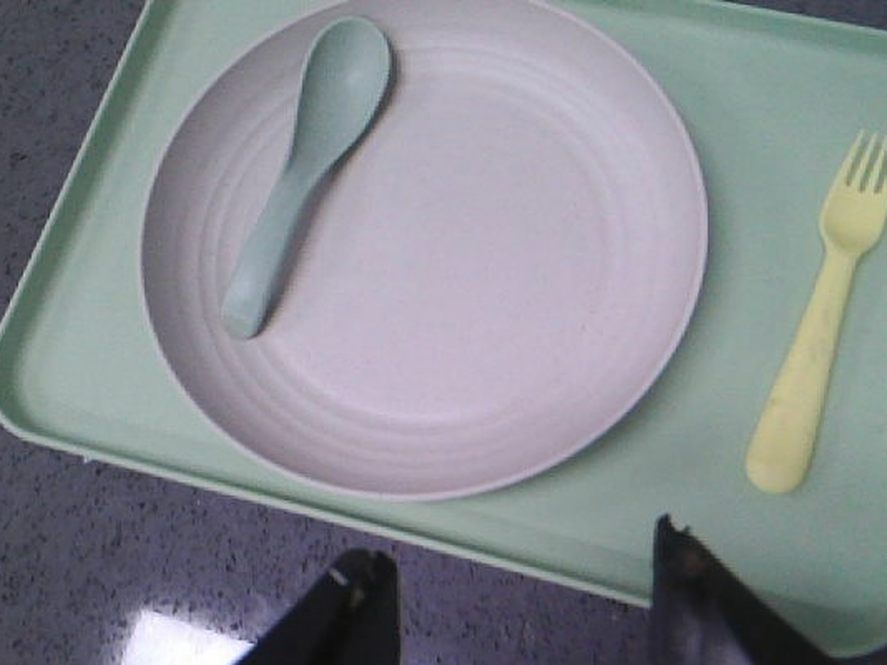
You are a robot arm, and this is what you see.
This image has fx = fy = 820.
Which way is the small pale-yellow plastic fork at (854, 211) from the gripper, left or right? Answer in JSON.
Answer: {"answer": "right"}
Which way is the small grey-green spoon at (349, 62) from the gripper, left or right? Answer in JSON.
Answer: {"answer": "left"}
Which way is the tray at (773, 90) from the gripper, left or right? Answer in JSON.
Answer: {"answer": "right"}
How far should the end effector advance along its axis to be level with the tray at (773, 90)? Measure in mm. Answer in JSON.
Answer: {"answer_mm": 288}
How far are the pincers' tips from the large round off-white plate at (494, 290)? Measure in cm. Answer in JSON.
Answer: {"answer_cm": 24}
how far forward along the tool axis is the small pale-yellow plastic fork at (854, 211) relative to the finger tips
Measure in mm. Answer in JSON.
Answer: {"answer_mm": 250}
